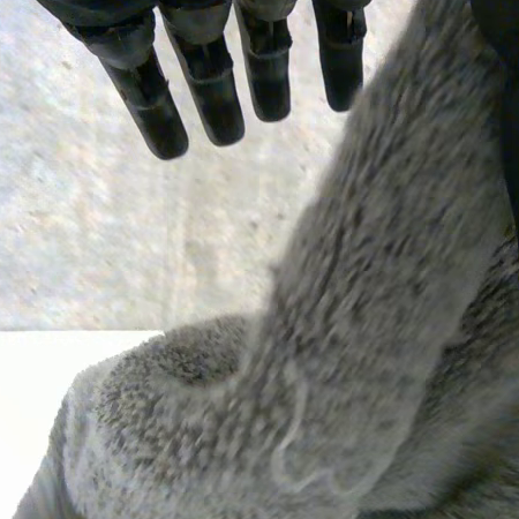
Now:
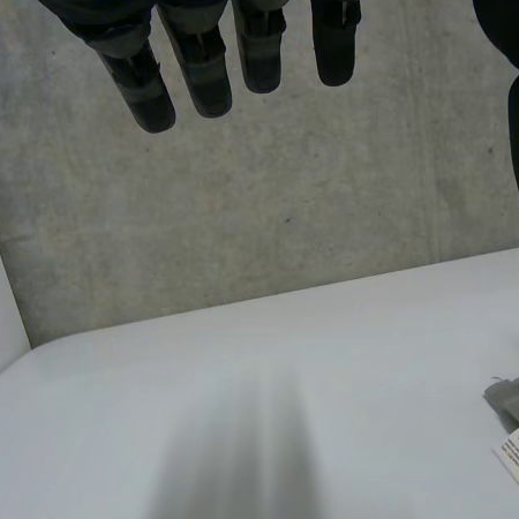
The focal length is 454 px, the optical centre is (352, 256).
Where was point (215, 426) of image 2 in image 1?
out of view
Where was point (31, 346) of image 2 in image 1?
out of view
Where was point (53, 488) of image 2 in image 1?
out of view
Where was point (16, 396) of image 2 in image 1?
out of view
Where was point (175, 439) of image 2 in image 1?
out of view
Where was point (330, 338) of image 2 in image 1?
out of view
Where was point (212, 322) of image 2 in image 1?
out of view
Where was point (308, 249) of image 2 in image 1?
[0, 286]
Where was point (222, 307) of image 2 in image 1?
out of view
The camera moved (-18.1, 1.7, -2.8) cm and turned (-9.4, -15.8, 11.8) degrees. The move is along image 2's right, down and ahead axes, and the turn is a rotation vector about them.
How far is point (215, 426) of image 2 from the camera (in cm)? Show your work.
In image 1: out of view, so can't triangulate
Depth by eye ≈ 37.6 cm
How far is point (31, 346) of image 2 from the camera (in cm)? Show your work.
In image 1: out of view, so can't triangulate
Depth by eye ≈ 58.5 cm
